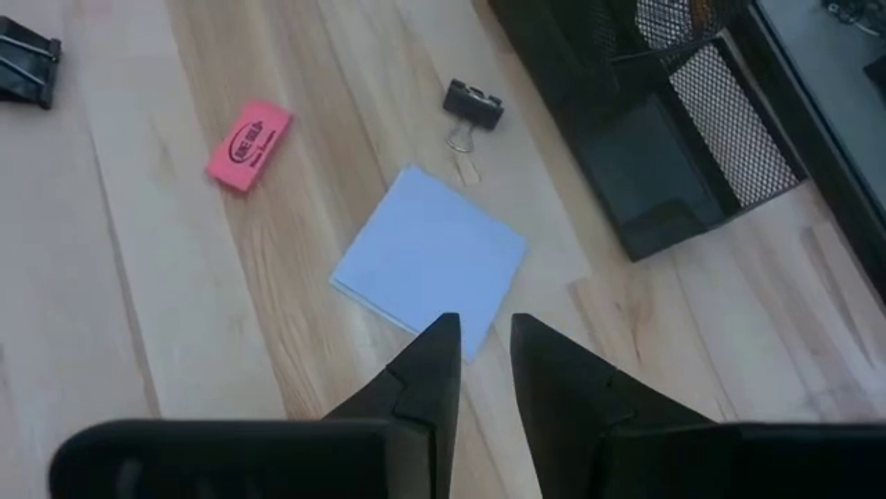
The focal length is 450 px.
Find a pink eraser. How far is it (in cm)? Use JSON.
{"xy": [241, 154], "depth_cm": 20.9}
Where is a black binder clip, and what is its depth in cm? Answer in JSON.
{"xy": [29, 53], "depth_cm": 19.1}
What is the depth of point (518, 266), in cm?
24.2
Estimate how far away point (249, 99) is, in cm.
22.6
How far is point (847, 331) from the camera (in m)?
0.304
